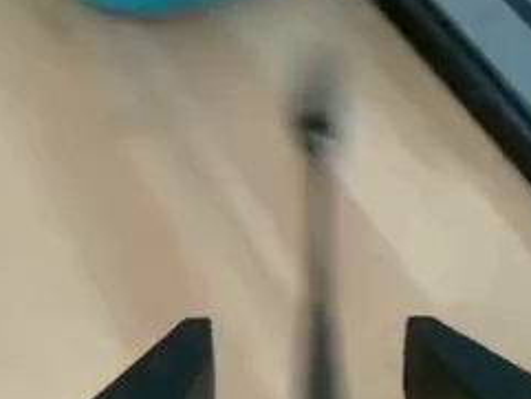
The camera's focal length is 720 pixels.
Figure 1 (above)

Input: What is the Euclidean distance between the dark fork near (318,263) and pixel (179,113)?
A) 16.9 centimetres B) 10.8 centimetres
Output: B) 10.8 centimetres
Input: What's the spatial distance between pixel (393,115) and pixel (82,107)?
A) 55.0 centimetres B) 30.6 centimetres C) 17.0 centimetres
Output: C) 17.0 centimetres
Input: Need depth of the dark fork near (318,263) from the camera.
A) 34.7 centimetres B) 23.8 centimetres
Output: A) 34.7 centimetres
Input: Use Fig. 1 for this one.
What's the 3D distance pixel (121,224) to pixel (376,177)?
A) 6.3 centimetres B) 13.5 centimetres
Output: B) 13.5 centimetres
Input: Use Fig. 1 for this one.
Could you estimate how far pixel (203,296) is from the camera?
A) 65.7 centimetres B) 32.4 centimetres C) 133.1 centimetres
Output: B) 32.4 centimetres
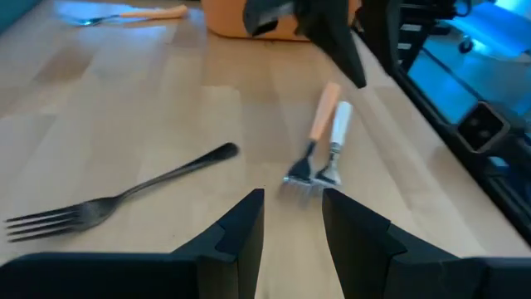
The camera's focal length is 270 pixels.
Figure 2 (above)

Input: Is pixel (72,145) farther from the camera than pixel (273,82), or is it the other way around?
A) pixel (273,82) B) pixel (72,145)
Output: A) pixel (273,82)
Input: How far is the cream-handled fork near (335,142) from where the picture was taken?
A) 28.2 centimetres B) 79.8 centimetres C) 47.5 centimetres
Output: A) 28.2 centimetres
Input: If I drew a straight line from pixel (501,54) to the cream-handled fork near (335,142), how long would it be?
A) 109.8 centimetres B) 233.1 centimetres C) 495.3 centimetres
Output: B) 233.1 centimetres
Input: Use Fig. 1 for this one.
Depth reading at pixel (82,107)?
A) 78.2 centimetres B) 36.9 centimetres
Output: B) 36.9 centimetres
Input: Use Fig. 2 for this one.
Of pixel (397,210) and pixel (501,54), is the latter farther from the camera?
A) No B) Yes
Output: B) Yes
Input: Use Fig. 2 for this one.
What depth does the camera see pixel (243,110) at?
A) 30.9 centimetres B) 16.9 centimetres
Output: A) 30.9 centimetres
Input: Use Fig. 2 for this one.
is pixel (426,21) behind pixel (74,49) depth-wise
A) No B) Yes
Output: B) Yes
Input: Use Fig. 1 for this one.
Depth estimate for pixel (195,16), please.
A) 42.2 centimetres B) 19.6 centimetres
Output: A) 42.2 centimetres
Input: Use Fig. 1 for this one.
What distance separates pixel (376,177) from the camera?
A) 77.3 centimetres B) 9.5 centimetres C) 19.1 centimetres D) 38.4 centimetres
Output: D) 38.4 centimetres
